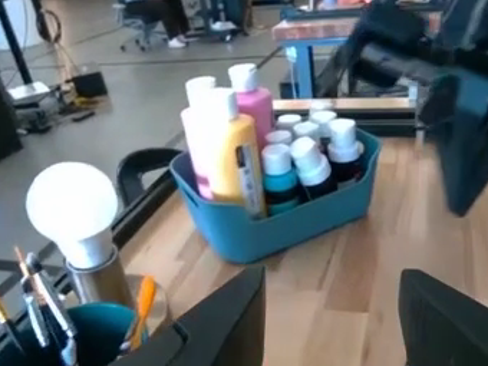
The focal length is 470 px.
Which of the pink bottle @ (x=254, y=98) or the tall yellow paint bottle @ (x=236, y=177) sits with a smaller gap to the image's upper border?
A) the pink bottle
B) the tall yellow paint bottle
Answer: A)
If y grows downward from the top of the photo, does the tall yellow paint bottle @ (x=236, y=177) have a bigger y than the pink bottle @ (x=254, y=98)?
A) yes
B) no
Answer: A)
